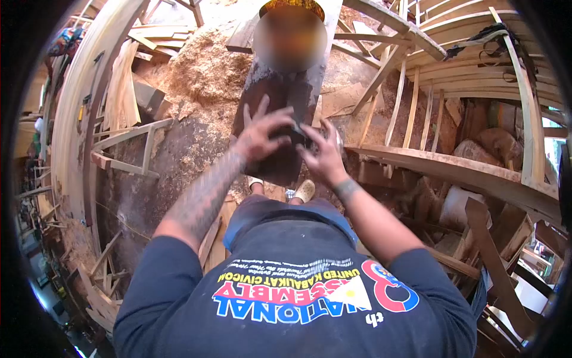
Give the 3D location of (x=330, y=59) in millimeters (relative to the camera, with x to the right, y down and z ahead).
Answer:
(349, -1170, 1415)

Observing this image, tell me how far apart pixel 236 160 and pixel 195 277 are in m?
0.283

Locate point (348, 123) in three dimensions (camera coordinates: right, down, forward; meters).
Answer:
(0.469, -0.523, 1.467)

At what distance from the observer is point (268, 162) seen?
49.6 centimetres

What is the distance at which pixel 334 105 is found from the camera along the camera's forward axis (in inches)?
56.07

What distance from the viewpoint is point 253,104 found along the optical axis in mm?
492

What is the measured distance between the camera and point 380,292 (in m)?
0.179

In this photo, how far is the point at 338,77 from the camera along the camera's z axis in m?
1.406

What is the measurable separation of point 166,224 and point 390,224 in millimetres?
463

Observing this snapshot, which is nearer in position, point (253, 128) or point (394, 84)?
point (253, 128)

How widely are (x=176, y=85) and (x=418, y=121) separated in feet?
8.477

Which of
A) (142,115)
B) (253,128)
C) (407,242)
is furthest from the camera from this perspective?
(142,115)

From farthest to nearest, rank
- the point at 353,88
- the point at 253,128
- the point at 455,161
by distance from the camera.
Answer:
the point at 353,88, the point at 455,161, the point at 253,128

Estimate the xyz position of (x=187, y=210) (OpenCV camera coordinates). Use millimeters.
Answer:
(-213, 52, 322)

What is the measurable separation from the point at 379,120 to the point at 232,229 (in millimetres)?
1572

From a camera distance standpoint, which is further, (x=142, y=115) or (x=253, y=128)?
(x=142, y=115)

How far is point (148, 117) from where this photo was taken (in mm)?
1148

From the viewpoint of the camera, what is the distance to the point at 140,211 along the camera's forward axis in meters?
1.505

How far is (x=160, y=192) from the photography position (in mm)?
1461

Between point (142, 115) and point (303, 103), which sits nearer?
point (303, 103)

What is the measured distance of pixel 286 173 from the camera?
1.657ft

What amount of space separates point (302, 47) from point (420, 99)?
81.19 inches

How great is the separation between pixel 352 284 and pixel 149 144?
161.3 cm
